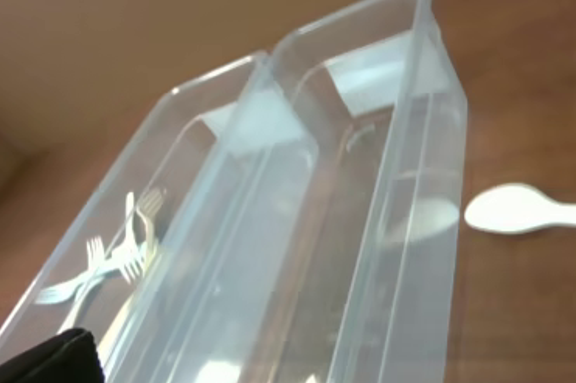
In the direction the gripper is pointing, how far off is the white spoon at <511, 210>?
183 millimetres

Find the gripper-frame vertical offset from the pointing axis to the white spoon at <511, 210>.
Down: 69 millimetres

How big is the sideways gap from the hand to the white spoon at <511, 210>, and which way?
Right: 95 millimetres

